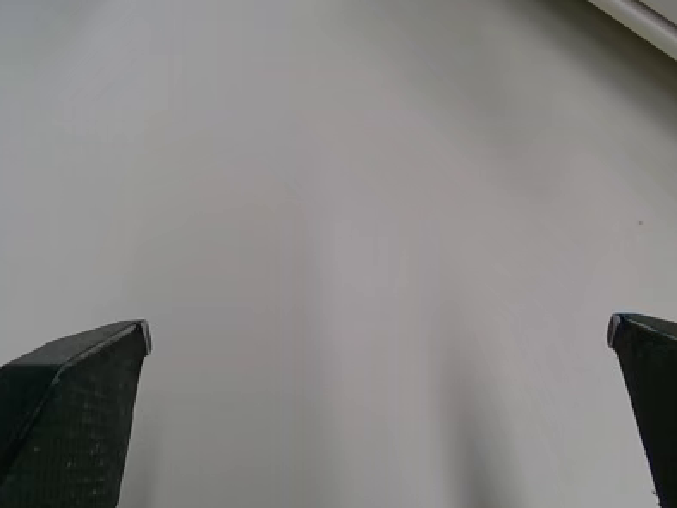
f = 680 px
<question>Give the depth of the spot at pixel column 626, row 239 relative to the camera. (in mm)</question>
<answer>197 millimeters</answer>
<question>Verify: the spot at pixel column 495, row 4 has smaller depth from the camera than the spot at pixel column 494, row 217. (Y/N)</question>
<answer>N</answer>
<question>Depth reading at the spot at pixel column 480, row 397 (mm)?</question>
<answer>165 millimeters</answer>
<question>What is the true 3D distance from the spot at pixel column 495, row 4 to the spot at pixel column 626, row 239 (mm)?</question>
<answer>121 millimeters</answer>
<question>Relative to the camera, is the spot at pixel column 646, row 230 farther off than the spot at pixel column 444, row 465? (Y/N)</question>
<answer>Y</answer>
<question>Based on this photo, what's the distance between the spot at pixel column 444, row 465 and the spot at pixel column 480, row 397 (mm)?</question>
<answer>20 millimeters</answer>
<question>Along the viewing direction, how far away is the spot at pixel column 468, row 62 (mm)?</question>
<answer>250 millimeters</answer>
